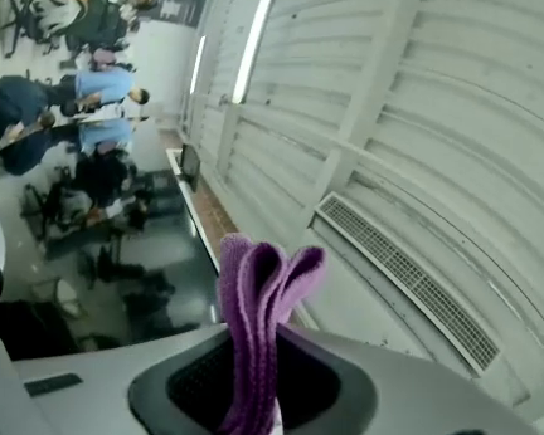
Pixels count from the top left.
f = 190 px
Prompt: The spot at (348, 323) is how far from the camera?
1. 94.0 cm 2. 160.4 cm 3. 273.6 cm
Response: 1

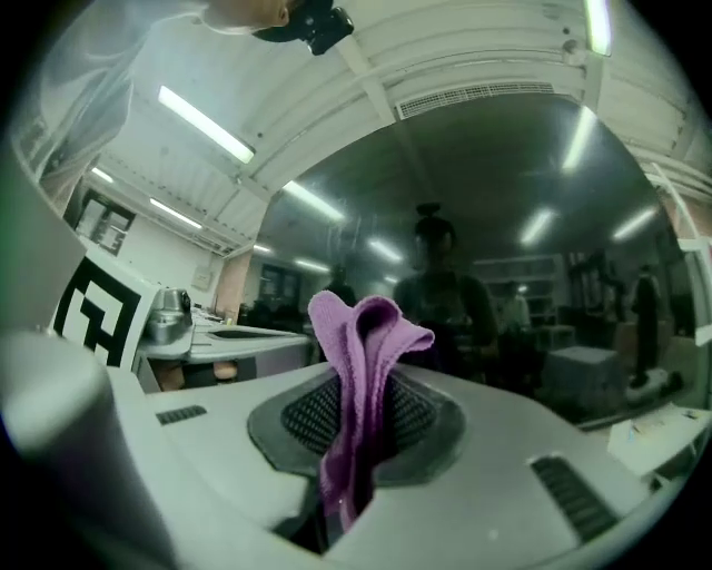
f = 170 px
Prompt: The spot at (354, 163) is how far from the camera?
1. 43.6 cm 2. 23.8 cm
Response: 1

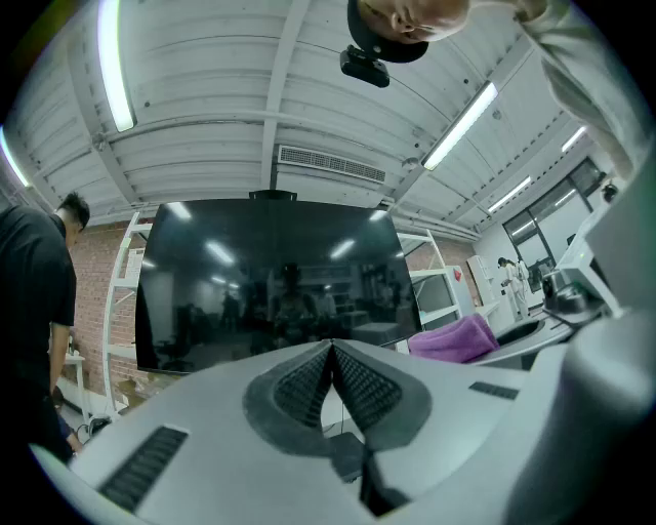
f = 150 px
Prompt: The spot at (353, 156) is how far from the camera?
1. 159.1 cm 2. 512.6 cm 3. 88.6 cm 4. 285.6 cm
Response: 1

